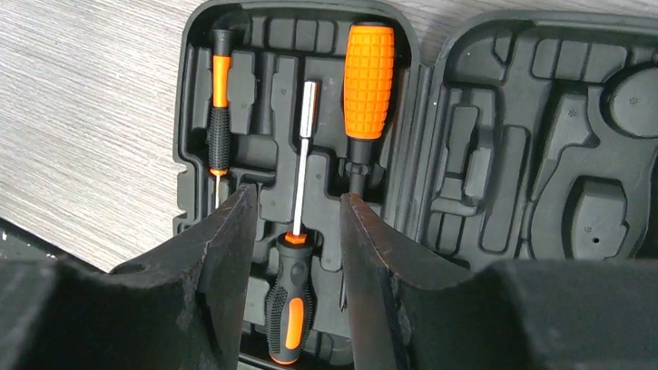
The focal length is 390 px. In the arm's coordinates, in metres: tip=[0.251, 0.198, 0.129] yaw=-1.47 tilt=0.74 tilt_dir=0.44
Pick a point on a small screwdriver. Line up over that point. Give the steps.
Small screwdriver: pixel (218, 117)
Going straight down, the gripper lands at: (346, 151)
Offset right in the image ≈ -0.083 m
Offset up in the image ≈ 0.018 m
Image right, in the arm's axes = (cos(yaw), sin(yaw)) = (cos(-1.47), sin(-1.47)) = (0.101, -0.995)
Image up, in the arm's axes = (-sin(yaw), cos(yaw)) = (0.995, 0.101)
Move = offset right * image right + offset up * image up = -0.083 * (0.101, -0.995) + 0.018 * (0.995, 0.101) = (0.010, 0.084) m
Target = tip + move = (0.251, 0.198) + (0.010, 0.084) = (0.261, 0.282) m
Length of the move = sqrt(0.010^2 + 0.084^2) = 0.085 m
Lined up already (within 0.02 m)? 0.085 >= 0.02, so no
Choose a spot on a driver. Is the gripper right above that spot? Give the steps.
Driver: pixel (305, 152)
Going straight down, the gripper lands at: (346, 151)
Offset right in the image ≈ -0.024 m
Offset up in the image ≈ -0.002 m
Image right, in the arm's axes = (cos(yaw), sin(yaw)) = (cos(-1.47), sin(-1.47)) = (0.101, -0.995)
Image up, in the arm's axes = (-sin(yaw), cos(yaw)) = (0.995, 0.101)
Move = offset right * image right + offset up * image up = -0.024 * (0.101, -0.995) + (-0.002) * (0.995, 0.101) = (-0.004, 0.024) m
Target = tip + move = (0.251, 0.198) + (-0.004, 0.024) = (0.247, 0.222) m
Length of the move = sqrt((-0.004)^2 + 0.024^2) = 0.024 m
Lined up (within 0.02 m)? 0.024 >= 0.02, so no
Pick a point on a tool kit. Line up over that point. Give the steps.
Tool kit: pixel (188, 102)
Going straight down, the gripper lands at: (346, 151)
Offset right in the image ≈ -0.102 m
Offset up in the image ≈ 0.027 m
Image right, in the arm's axes = (cos(yaw), sin(yaw)) = (cos(-1.47), sin(-1.47)) = (0.101, -0.995)
Image up, in the arm's axes = (-sin(yaw), cos(yaw)) = (0.995, 0.101)
Move = offset right * image right + offset up * image up = -0.102 * (0.101, -0.995) + 0.027 * (0.995, 0.101) = (0.017, 0.104) m
Target = tip + move = (0.251, 0.198) + (0.017, 0.104) = (0.268, 0.302) m
Length of the move = sqrt(0.017^2 + 0.104^2) = 0.105 m
Lined up already (within 0.02 m)? 0.105 >= 0.02, so no
